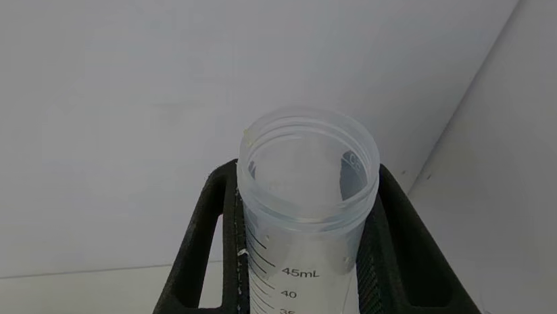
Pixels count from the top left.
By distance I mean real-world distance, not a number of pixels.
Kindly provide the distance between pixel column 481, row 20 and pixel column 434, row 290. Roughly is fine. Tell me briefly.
Roughly 25 centimeters.
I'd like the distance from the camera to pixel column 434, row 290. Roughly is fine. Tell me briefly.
Maybe 12 centimeters.
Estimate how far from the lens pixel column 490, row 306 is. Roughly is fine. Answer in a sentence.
Its depth is about 34 centimeters.
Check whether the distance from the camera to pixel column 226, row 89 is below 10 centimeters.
no
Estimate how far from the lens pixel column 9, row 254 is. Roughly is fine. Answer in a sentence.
That's 37 centimeters.
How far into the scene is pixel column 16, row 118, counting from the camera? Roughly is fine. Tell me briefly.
Close to 28 centimeters.
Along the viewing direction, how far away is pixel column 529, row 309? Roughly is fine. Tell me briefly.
Estimated at 31 centimeters.
